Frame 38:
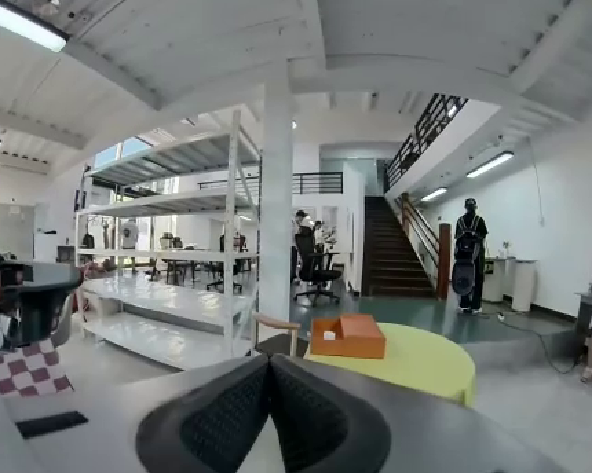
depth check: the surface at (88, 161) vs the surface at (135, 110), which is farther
the surface at (88, 161)
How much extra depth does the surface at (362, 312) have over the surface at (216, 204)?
0.88 m
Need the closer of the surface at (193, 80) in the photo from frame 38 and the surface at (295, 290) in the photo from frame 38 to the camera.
the surface at (193, 80) in the photo from frame 38
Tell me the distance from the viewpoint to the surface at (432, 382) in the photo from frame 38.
0.46 m
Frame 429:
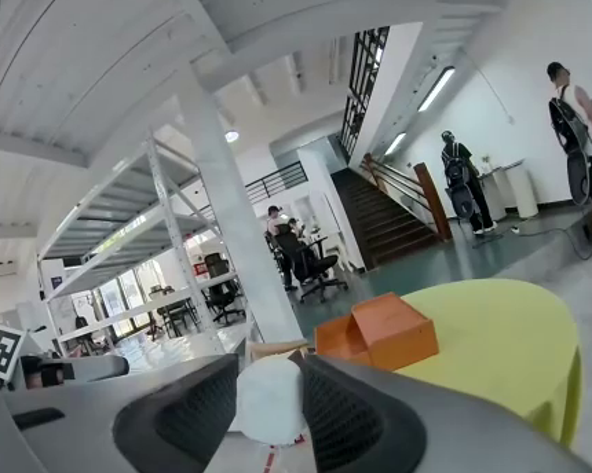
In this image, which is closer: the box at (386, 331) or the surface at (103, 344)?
the box at (386, 331)
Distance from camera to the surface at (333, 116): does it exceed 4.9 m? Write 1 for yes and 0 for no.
1
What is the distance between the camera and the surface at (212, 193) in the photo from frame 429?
1.40 m
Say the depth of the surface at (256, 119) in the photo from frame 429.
7.23 m
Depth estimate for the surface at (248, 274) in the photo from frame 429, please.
1.36 m
